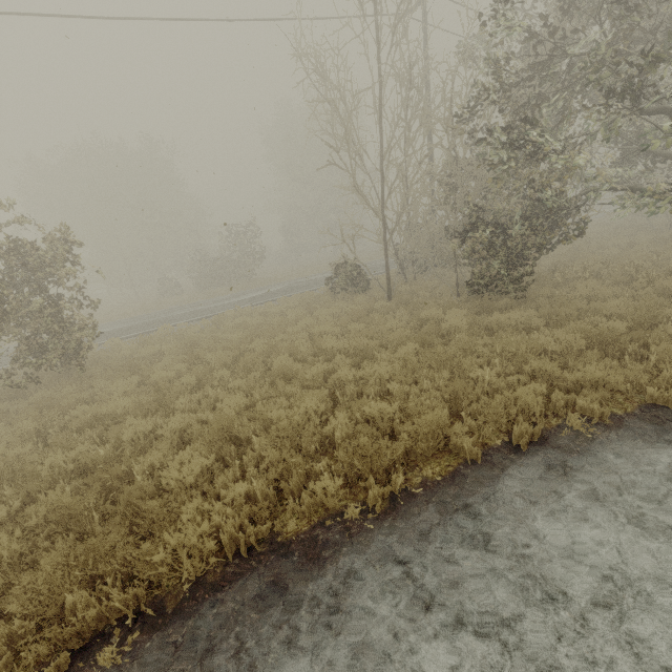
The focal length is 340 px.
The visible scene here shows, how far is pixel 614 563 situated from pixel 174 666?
14.1 feet

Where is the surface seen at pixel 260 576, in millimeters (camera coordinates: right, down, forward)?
(-829, 2661, 3711)

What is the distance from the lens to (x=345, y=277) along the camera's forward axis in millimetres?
15945

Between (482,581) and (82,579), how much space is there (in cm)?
417

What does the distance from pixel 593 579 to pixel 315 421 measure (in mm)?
3920

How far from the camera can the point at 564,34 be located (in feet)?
28.0

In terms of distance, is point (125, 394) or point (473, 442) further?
point (125, 394)

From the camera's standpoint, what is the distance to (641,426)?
491 centimetres

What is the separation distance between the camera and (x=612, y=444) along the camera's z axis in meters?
4.70

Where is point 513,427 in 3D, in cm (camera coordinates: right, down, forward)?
(258, 133, 487)

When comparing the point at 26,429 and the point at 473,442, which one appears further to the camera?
the point at 26,429

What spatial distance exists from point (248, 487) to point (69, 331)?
891cm

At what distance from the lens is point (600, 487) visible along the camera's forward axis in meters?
4.12

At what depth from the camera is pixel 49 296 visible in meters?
10.1

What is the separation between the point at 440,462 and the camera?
15.9 feet

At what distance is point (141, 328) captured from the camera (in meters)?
17.6

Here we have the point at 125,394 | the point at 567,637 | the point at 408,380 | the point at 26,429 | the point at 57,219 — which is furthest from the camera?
the point at 57,219

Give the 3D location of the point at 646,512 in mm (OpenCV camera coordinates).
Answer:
(3459, 1973, 3746)

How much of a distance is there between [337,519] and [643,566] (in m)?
3.10

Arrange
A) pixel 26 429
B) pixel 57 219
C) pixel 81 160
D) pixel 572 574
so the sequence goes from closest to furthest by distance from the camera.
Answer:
pixel 572 574 < pixel 26 429 < pixel 81 160 < pixel 57 219

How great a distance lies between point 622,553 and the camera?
340cm

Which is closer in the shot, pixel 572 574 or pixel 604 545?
pixel 572 574

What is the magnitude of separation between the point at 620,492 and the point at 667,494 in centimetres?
47
